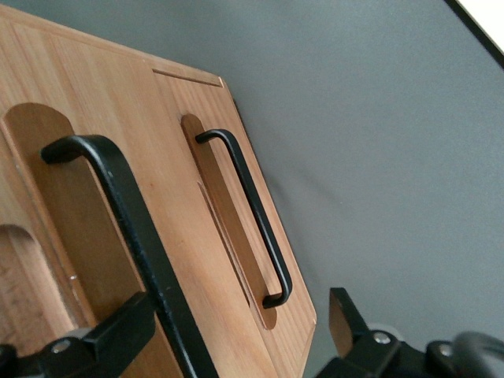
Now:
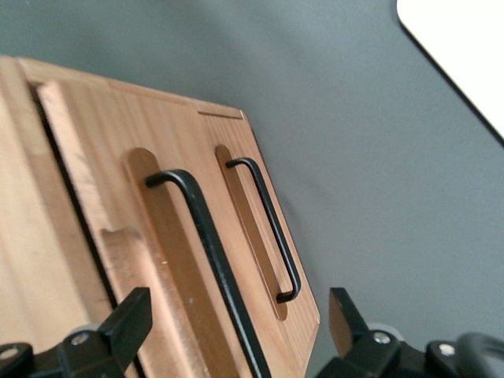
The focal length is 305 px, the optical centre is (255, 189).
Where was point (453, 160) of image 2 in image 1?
[477, 132]
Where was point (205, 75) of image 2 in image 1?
[180, 38]
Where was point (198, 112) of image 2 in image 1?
[155, 70]
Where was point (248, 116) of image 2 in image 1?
[230, 85]
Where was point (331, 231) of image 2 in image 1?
[330, 219]
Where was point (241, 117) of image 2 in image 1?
[219, 85]
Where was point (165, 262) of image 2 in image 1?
[74, 277]
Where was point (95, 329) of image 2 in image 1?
on the gripper
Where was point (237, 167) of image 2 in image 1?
[211, 142]
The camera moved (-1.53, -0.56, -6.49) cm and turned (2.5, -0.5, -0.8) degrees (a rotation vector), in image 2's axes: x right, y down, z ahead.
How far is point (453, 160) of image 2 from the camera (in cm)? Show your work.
Match in image 1: (477, 132)
Lens distortion: small
Without the rotation = (477, 132) rotated by (-2.5, 0.5, 0.8) degrees = (480, 148)
Parallax in x = 480 - 453 = 27 px
Pixels from centre = 480 - 255 = 225 px
Depth = (focal length * move right - pixels from centre * move ahead) / parallax = (305 * (-1.53) - 225 * (-6.49)) / 27 = (-466.65 - (-1460.25)) / 27 = 993.6 / 27 = 36.8 cm
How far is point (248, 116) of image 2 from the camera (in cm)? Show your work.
Match in image 1: (230, 85)
Lens distortion: small
Without the rotation = (230, 85) rotated by (-2.5, 0.5, 0.8) degrees = (234, 99)
Parallax in y = 99 - 116 = -17 px
Pixels from centre = 99 - 189 = -90 px
Depth = (focal length * move down - pixels from centre * move ahead) / parallax = (305 * (-0.56) - (-90) * (-6.49)) / (-17) = (-170.8 - 584.1) / (-17) = -754.9 / (-17) = 44.4 cm
